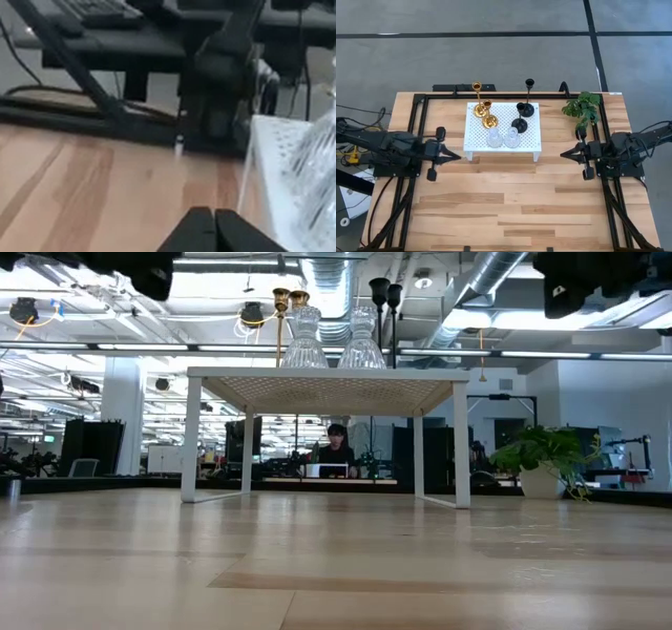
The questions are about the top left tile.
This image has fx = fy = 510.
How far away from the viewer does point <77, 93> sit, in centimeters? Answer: About 90.2 cm from the camera.
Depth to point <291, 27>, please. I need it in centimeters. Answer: Approximately 113.8 cm.
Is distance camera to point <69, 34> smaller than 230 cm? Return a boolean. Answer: true
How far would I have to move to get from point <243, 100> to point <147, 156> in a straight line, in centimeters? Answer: 16.6 cm
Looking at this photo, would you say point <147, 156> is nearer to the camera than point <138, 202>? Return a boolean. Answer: false
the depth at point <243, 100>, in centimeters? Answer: Approximately 75.6 cm.
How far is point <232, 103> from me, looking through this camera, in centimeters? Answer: It's roughly 75.1 cm from the lens.
